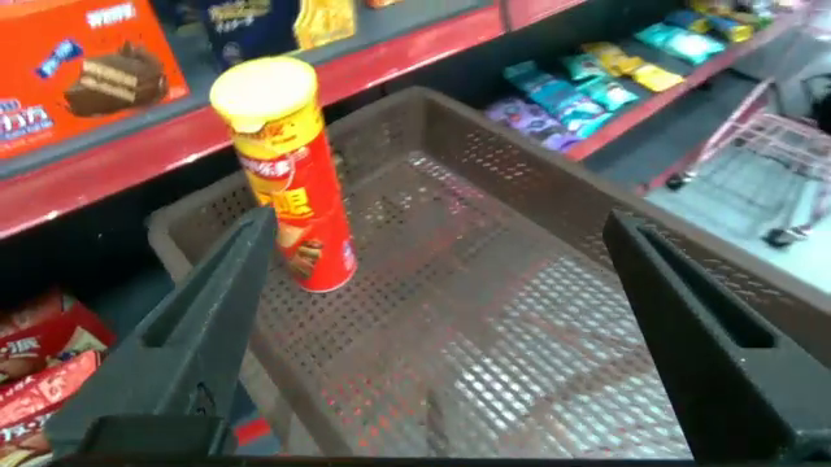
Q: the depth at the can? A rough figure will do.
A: The depth is 13 inches.
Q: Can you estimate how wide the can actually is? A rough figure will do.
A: Somewhere near 3 inches.
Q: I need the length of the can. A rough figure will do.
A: That's around 9 inches.
